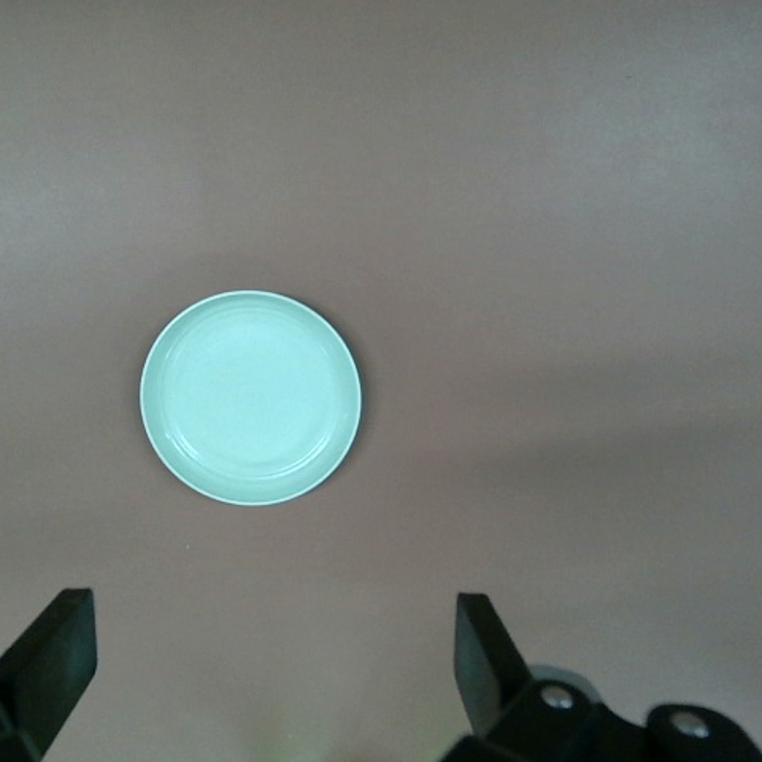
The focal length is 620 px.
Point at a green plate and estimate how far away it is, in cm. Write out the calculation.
Location: (251, 397)
Edges: (138, 398), (362, 398)
Size in the image = 362 - 138 = 224 px
True size ~ 20.2 cm
Depth = focal length * true size / size in the image = 620 * 20.2 / 224 = 55.9 cm
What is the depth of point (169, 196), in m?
0.54
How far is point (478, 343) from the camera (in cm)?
56.8
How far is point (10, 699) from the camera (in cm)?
11.2
